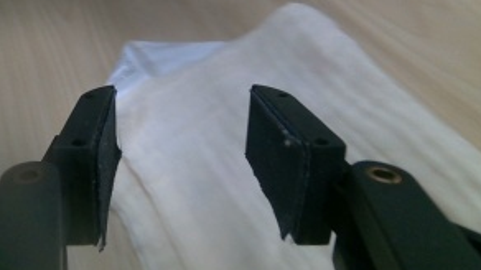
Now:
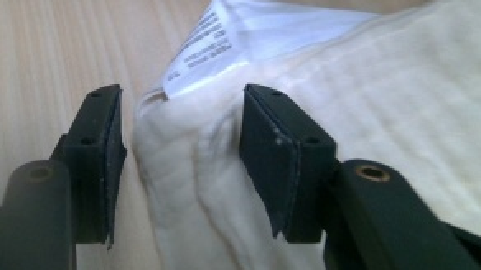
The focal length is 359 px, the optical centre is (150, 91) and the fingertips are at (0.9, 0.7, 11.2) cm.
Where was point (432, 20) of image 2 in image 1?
[259, 33]
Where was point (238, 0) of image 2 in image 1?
[143, 44]
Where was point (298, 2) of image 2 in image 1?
[182, 40]
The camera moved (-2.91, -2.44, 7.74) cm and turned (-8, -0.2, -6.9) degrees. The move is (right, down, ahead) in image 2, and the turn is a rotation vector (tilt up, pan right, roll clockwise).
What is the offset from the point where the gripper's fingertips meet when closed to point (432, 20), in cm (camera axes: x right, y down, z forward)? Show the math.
Same point in image 1: (259, 33)
Lens distortion: small
Corrected for the turn = (259, 33) rotated by (8, 0.2, 6.9) degrees = (273, -6)
Disparity in x = 273 - 432 = -159 px
Pixels from centre = 273 - 150 = 123 px
Depth = (focal length × move right - pixels from centre × move ahead) / disparity = (359 × (-2.91) - 123 × 7.74) / (-159) = (-1044.69 - 952.02) / (-159) = -1996.71 / (-159) = 12.6 cm
Right of the camera = (x - centre x) × depth / focal length = (432 - 150) × 12.6 / 359 = 9.9 cm
Down from the camera = (y - centre y) × depth / focal length = (20 - 91) × 12.6 / 359 = -2.5 cm
Offset = (right, down, depth) - fingertips = (9.9, -2.5, 12.6) - (0.9, 0.7, 11.2) = (9.0, -3.2, 1.4) cm
Between the fingers? no
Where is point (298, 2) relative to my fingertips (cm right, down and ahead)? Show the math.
Same point in image 1: (182, 40)
Lens distortion: small
Corrected for the turn = (182, 40) rotated by (8, 0.2, 6.9) degrees = (193, -8)
Disparity in x = 193 - 298 = -105 px
Pixels from centre = 193 - 150 = 43 px
Depth = (focal length × move right - pixels from centre × move ahead) / disparity = (359 × (-2.91) - 43 × 7.74) / (-105) = (-1044.69 - 332.82) / (-105) = -1377.51 / (-105) = 13.1 cm
Right of the camera = (x - centre x) × depth / focal length = (298 - 150) × 13.1 / 359 = 5.4 cm
Down from the camera = (y - centre y) × depth / focal length = (2 - 91) × 13.1 / 359 = -3.2 cm
Offset = (right, down, depth) - fingertips = (5.4, -3.2, 13.1) - (0.9, 0.7, 11.2) = (4.5, -3.9, 1.9) cm
Between the fingers? no
